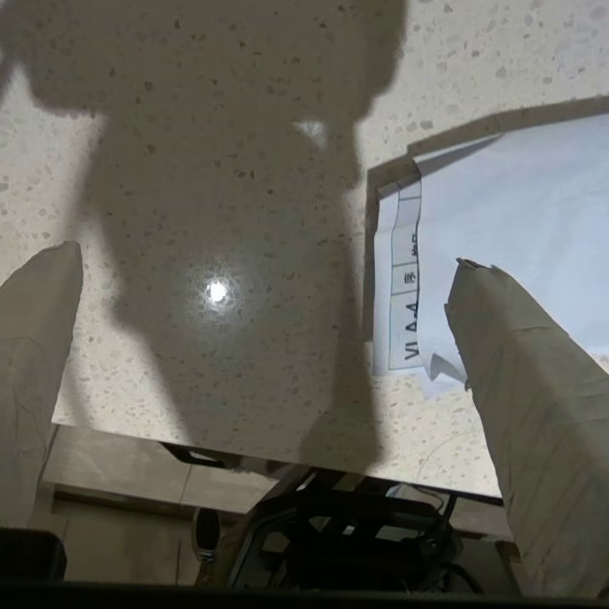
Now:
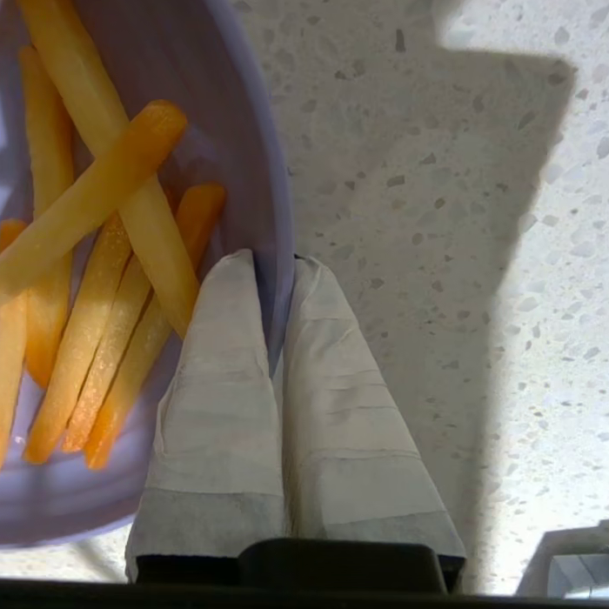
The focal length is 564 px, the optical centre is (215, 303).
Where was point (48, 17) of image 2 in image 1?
out of view
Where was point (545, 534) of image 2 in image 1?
[370, 174]
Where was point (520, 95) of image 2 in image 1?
out of view
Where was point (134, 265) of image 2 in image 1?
out of view
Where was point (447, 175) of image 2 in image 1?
out of view
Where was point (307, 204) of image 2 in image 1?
out of view
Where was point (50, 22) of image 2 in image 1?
out of view
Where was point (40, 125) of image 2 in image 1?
out of view
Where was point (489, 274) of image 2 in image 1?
out of view
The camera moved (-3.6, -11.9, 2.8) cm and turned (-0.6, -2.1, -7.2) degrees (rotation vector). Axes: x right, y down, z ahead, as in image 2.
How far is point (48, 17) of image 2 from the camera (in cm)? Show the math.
Match in image 1: out of view, so can't triangulate
Estimated depth ≈ 11.4 cm
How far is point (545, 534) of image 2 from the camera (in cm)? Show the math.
Match in image 1: (370, 174)
Lens distortion: small
Without the rotation = (370, 174) rotated by (0.6, 2.1, 7.2) degrees = (408, 188)
Disparity in y = 188 − 534 = -346 px
Pixels from centre = 188 − 303 = -115 px
Depth = (focal length × move down − pixels from centre × move ahead) ÷ disparity = (564 × (-11.9) − (-115) × 2.8) ÷ (-346) = (-6711.6 − (-322)) ÷ (-346) = -6389.6 ÷ (-346) = 18.5 cm
